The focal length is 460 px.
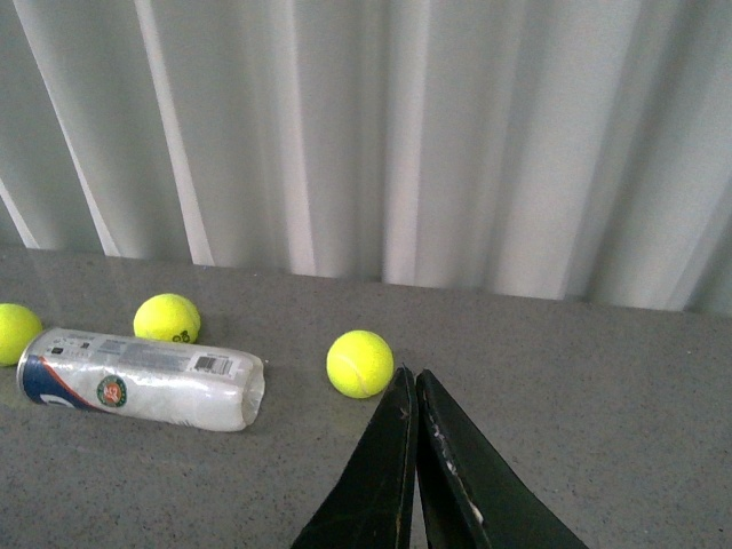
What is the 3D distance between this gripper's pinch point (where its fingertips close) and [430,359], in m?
0.439

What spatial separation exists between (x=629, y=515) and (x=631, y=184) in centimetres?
39.4

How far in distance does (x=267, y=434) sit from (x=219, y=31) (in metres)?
0.450

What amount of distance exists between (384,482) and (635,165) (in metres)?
0.618

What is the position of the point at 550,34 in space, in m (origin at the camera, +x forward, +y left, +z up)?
(0.471, -0.192, 0.256)

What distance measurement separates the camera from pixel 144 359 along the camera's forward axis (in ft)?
1.361

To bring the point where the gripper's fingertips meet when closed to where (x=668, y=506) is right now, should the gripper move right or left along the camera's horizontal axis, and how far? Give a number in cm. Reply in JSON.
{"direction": "right", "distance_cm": 24.4}

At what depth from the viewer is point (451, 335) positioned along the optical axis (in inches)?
22.35

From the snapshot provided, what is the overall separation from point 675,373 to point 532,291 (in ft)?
0.650

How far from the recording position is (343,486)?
66 mm

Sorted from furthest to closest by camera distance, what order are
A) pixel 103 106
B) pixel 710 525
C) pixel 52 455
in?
pixel 103 106, pixel 52 455, pixel 710 525

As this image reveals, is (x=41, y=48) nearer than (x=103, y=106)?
Yes

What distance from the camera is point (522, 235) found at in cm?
60.3

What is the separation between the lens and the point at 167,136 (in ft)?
1.883

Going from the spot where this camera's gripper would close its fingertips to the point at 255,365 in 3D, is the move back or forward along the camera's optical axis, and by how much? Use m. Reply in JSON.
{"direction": "forward", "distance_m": 0.326}

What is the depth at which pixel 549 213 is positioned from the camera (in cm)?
57.6

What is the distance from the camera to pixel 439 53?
483 millimetres

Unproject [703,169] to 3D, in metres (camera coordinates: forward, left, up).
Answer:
(0.515, -0.385, 0.126)

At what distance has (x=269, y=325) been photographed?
58.2 centimetres

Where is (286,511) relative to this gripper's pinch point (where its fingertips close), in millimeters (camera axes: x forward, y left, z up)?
(268, 73, -166)

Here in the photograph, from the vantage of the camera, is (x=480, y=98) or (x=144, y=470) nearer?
(x=144, y=470)

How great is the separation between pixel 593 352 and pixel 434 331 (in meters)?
0.191

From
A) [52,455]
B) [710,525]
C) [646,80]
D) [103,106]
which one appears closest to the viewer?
[710,525]

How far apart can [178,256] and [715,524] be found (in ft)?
2.381

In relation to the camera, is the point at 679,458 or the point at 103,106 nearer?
the point at 679,458

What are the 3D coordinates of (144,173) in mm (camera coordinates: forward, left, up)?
(652, 319, 154)

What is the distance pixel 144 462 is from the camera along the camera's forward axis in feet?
1.337
